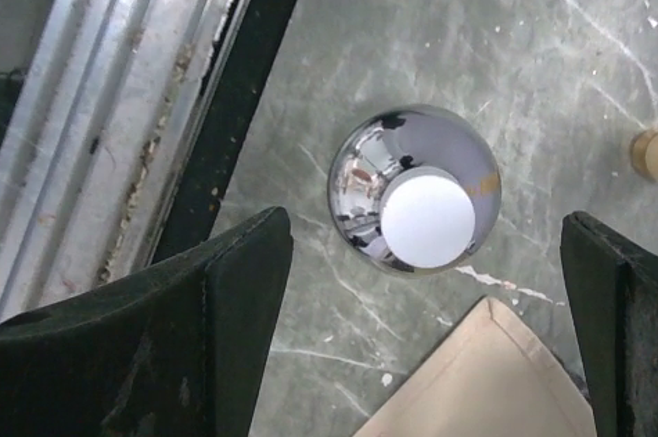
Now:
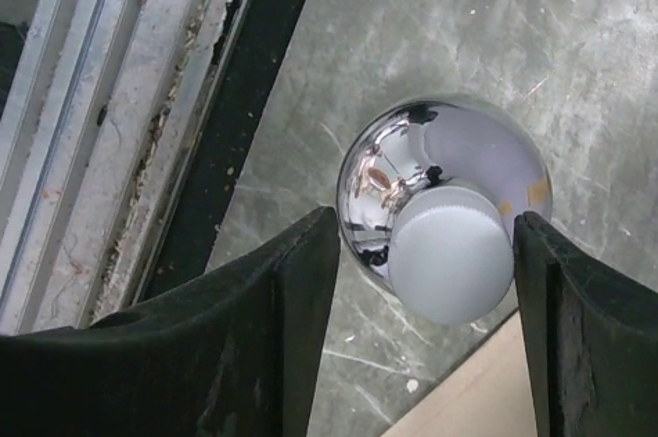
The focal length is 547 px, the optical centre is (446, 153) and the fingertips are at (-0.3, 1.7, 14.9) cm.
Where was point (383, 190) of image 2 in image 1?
[365, 184]
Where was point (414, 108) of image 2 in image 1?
[386, 117]
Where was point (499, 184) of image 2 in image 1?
[462, 174]
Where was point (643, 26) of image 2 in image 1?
[569, 54]
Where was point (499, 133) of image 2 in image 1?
[458, 135]
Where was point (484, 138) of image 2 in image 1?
[446, 139]
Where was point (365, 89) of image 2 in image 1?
[337, 112]
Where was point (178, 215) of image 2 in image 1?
[165, 233]
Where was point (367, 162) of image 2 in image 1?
[351, 164]
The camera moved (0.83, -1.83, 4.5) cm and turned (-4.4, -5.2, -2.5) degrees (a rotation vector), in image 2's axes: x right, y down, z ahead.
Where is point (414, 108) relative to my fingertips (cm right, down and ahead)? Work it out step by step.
In image 1: (386, 117)
Lens distortion: small
With the camera's turn undone = (386, 117) rotated by (4.4, 5.2, 2.5) degrees = (438, 73)
Parallax in y = 73 - 108 = -35 px
Pixels from centre = 73 - 153 = -80 px
Depth = (focal length * move down - pixels from centre * move ahead) / parallax = (547 * (-1.83) - (-80) * 4.5) / (-35) = (-1001.01 - (-360)) / (-35) = -641.01 / (-35) = 18.3 cm
Right of the camera = (x - centre x) * depth / focal length = (414 - 446) * 18.3 / 547 = -1.1 cm
Down from the camera = (y - centre y) * depth / focal length = (108 - 153) * 18.3 / 547 = -1.5 cm
Offset = (right, down, depth) - fingertips = (-1.1, -1.5, 18.3) - (-0.3, 1.7, 14.9) = (-0.8, -3.2, 3.4) cm
Would closing now pinch that exact spot? no
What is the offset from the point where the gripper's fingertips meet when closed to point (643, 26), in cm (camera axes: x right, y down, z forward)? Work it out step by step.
In image 1: (569, 54)
Lens distortion: small
With the camera's turn undone = (569, 54) rotated by (4.4, 5.2, 2.5) degrees = (630, 14)
Parallax in x = 630 - 643 = -13 px
Pixels from centre = 630 - 446 = 184 px
Depth = (focal length * move right - pixels from centre * move ahead) / parallax = (547 * 0.83 - 184 * 4.5) / (-13) = (454.01 - 828) / (-13) = -373.99 / (-13) = 28.8 cm
Right of the camera = (x - centre x) * depth / focal length = (643 - 446) * 28.8 / 547 = 10.4 cm
Down from the camera = (y - centre y) * depth / focal length = (26 - 153) * 28.8 / 547 = -6.7 cm
Offset = (right, down, depth) - fingertips = (10.4, -6.7, 28.8) - (-0.3, 1.7, 14.9) = (10.7, -8.4, 13.9) cm
Would closing now pinch that exact spot? no
